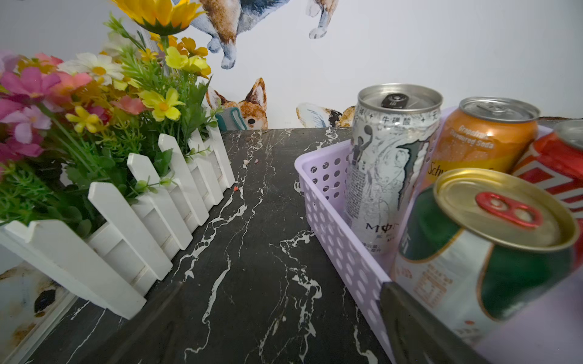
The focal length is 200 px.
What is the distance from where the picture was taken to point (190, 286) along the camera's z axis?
0.685 ft

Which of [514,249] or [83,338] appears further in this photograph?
[83,338]

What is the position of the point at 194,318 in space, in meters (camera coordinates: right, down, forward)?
(-0.083, 0.120, 0.186)

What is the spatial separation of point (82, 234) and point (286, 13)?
1.372 feet

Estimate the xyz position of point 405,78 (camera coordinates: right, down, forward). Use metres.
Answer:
(0.238, -0.184, 0.402)

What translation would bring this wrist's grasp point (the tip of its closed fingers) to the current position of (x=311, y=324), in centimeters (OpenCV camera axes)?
(2.3, 6.6, 7.7)

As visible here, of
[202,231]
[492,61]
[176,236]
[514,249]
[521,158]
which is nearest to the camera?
[514,249]

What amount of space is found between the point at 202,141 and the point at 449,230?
24.6 cm

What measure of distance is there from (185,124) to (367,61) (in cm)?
36.0

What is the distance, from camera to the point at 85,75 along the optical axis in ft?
0.454

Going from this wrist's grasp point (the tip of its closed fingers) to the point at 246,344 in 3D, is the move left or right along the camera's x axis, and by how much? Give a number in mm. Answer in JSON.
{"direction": "left", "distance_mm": 32}

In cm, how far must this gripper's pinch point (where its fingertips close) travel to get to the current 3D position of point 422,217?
8.7

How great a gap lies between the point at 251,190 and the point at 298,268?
0.460ft

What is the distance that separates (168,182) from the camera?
8.15 inches

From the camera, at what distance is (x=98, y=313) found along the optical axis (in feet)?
0.648

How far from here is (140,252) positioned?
18.9 cm

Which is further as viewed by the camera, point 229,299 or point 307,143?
point 307,143

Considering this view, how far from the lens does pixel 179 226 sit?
0.756 feet

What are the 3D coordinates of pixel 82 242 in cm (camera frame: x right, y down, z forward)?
(-14.5, 4.3, 14.5)

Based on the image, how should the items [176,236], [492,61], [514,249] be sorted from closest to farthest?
[514,249] → [176,236] → [492,61]

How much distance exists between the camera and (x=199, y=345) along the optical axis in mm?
170

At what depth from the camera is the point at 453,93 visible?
1.322 feet

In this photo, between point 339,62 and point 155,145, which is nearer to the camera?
point 155,145

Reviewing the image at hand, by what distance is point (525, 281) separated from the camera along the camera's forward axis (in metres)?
0.089

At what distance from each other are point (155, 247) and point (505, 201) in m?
0.267

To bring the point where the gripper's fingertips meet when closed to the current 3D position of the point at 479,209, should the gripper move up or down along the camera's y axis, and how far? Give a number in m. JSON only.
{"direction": "up", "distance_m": 0.035}

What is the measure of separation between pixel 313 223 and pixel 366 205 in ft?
0.224
